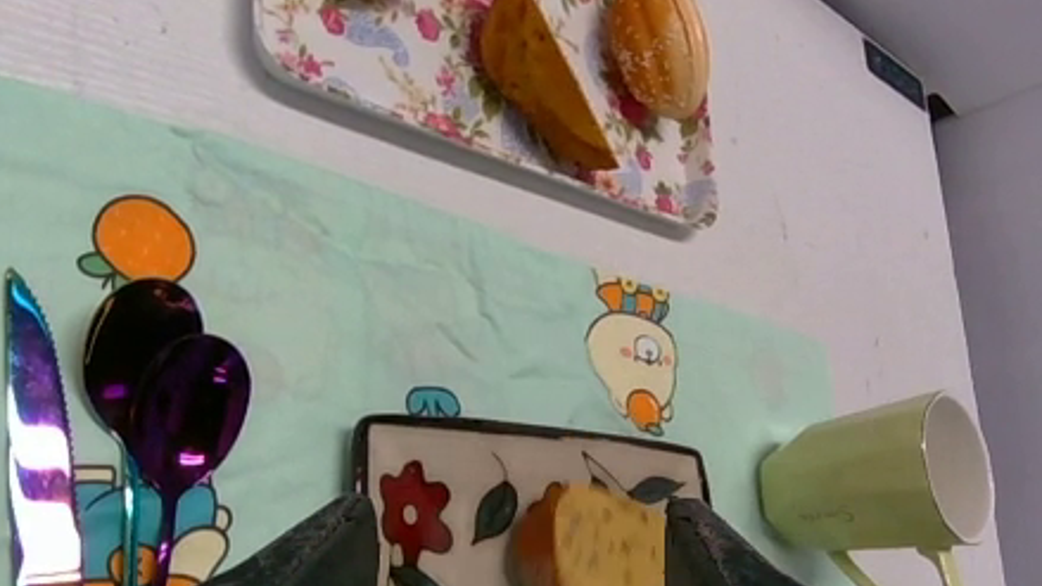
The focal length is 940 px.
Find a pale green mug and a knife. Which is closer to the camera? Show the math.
Pale green mug: at (893, 475), depth ~ 48.0 cm
Knife: at (43, 523), depth ~ 29.2 cm
Depths: 29.2 < 48.0
Answer: knife
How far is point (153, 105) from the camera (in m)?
0.346
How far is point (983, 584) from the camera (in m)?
0.755
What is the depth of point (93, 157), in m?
0.327
